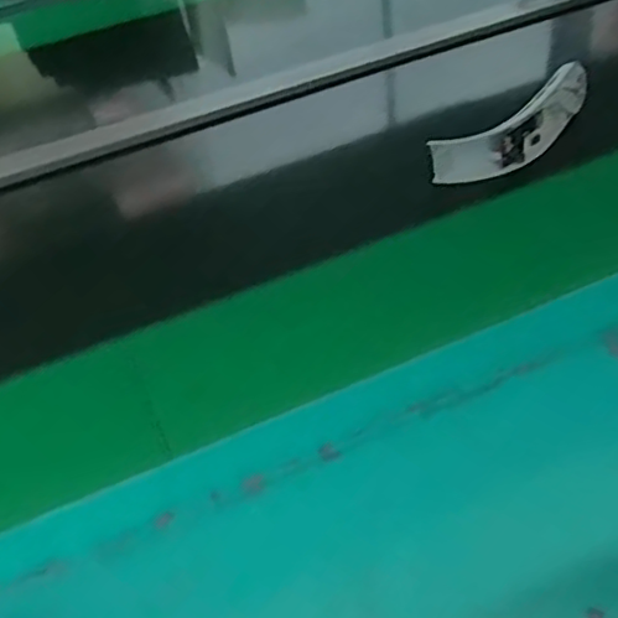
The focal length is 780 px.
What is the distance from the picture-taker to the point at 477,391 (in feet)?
1.73

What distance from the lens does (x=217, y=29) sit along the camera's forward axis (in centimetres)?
108.6

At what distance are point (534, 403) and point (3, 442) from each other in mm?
345

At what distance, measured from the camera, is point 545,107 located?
0.70 meters

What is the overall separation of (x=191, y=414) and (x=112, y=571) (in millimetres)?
159

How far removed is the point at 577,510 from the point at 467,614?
95mm

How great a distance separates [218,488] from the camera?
0.49 metres

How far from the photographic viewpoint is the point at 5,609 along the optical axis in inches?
17.46

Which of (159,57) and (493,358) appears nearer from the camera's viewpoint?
(493,358)

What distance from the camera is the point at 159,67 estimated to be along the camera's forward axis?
122.9cm

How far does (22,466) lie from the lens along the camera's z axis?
50.6 cm

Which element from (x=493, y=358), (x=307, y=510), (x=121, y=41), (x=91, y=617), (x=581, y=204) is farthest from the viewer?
(x=121, y=41)

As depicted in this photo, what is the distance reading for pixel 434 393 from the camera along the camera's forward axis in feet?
1.74

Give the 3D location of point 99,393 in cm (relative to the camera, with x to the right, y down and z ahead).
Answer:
(-14.2, 5.7, 53.3)

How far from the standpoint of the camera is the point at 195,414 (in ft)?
1.96

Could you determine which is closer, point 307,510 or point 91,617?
point 91,617

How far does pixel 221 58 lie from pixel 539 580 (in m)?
0.89

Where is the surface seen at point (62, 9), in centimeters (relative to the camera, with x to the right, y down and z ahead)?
(-35.0, -42.5, 109.4)

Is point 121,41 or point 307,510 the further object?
point 121,41

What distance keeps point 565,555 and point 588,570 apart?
0.57 inches

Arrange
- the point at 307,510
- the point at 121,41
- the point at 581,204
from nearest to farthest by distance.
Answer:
the point at 307,510 → the point at 581,204 → the point at 121,41

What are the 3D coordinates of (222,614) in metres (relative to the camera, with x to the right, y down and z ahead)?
(-0.048, 0.168, 0.435)
